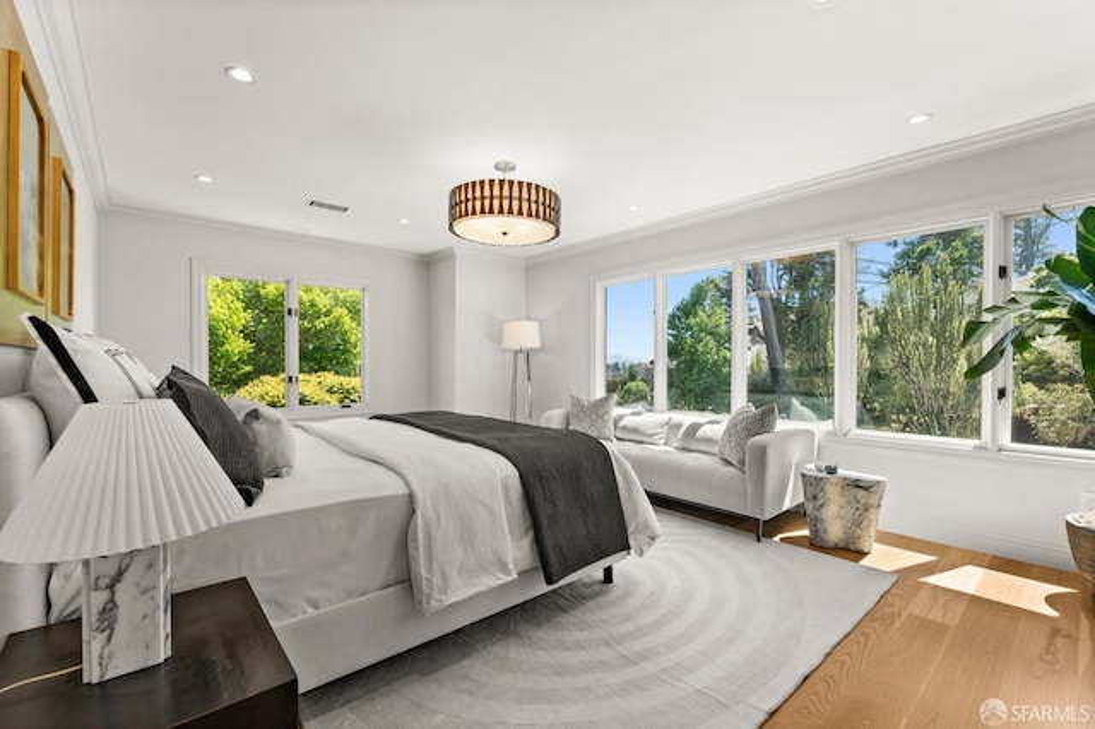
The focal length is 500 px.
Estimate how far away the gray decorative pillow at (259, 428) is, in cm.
193.5
